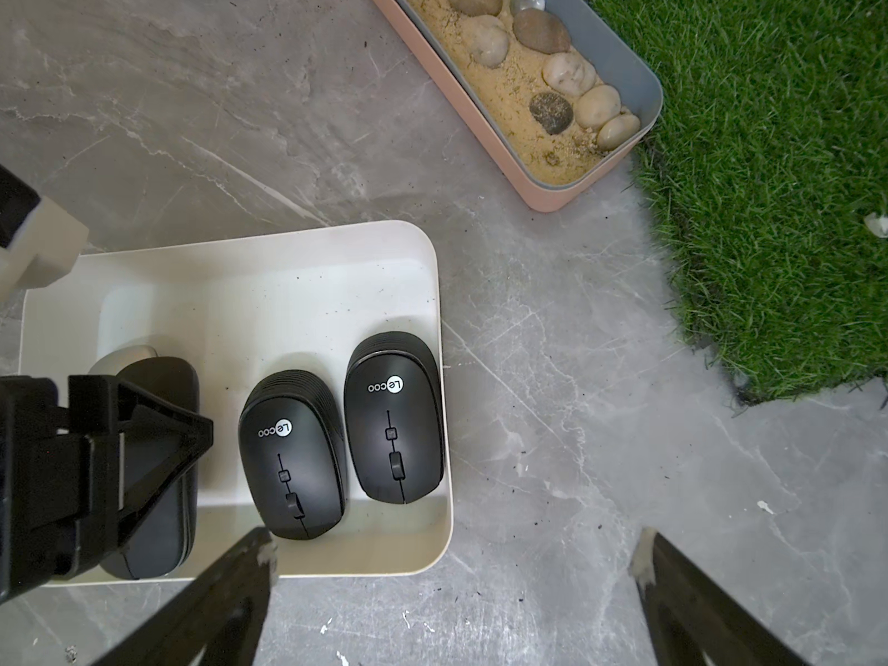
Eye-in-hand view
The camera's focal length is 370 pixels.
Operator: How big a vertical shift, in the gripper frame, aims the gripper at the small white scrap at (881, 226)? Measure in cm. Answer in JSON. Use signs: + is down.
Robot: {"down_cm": -4.4}
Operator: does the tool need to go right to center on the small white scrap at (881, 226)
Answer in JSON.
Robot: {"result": true}
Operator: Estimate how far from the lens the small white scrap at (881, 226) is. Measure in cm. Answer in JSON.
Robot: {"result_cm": 21.1}
